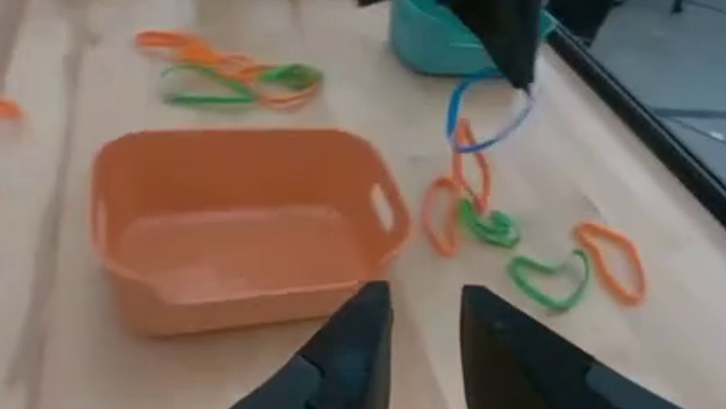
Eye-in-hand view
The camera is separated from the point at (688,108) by 104.5 in.
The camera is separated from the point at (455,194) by 16.5 in.
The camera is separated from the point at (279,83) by 19.0 in.
